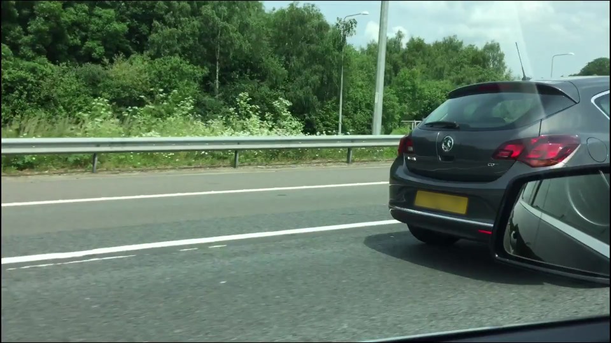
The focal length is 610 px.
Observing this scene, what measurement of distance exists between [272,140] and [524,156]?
873 cm

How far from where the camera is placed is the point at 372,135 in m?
13.0

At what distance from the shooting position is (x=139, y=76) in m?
12.7

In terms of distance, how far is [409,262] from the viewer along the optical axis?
5.45m

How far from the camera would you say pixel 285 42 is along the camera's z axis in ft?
32.7

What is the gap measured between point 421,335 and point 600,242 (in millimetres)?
958

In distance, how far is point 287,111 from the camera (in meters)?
11.5

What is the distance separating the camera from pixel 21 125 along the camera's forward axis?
11188 mm

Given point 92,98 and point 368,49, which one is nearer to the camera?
point 368,49

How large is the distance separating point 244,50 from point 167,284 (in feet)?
20.7

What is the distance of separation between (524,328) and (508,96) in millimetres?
2717

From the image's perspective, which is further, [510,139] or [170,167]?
[170,167]

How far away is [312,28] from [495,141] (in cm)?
513

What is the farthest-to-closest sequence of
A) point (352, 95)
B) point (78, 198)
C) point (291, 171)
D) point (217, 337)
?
point (291, 171) → point (352, 95) → point (78, 198) → point (217, 337)

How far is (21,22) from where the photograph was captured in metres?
7.49

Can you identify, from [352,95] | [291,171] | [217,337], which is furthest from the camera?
[291,171]

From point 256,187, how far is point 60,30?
3.98 metres

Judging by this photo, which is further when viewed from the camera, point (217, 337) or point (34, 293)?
point (34, 293)

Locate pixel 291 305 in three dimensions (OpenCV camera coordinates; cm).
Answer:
(-10, 92, 414)

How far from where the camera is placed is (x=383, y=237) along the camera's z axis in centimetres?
650

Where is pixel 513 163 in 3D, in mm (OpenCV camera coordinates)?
(1598, -61, 4684)

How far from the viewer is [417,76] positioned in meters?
6.74

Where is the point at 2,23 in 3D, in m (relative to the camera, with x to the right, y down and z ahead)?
(-3.33, -1.64, 6.71)
